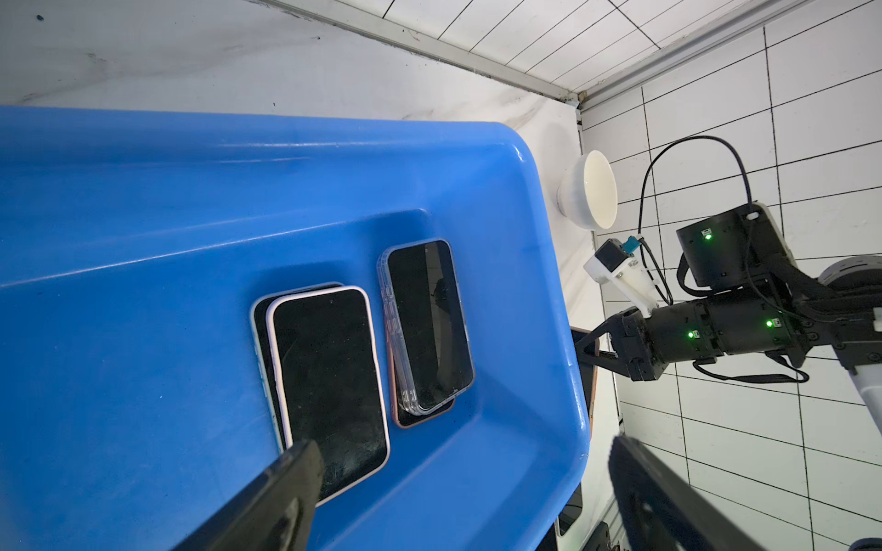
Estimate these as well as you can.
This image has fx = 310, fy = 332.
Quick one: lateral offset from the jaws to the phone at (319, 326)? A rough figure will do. 10 centimetres left
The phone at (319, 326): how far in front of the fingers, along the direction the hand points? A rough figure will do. 13 centimetres
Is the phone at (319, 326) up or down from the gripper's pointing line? down
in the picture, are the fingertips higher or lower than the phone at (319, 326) lower
